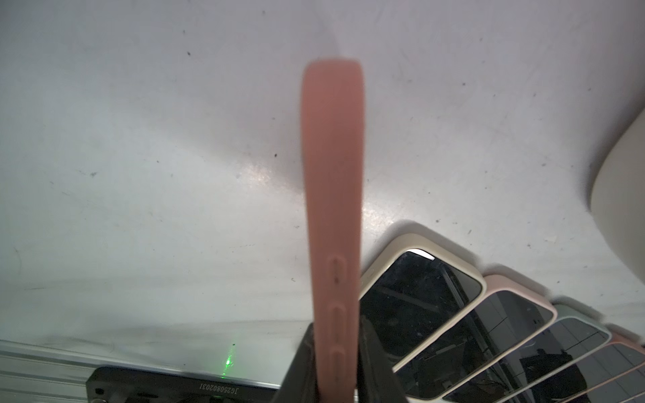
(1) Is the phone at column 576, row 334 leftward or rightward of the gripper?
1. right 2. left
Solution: 1. right
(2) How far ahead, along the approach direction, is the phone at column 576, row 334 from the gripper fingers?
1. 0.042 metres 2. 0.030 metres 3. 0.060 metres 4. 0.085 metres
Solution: 3. 0.060 metres
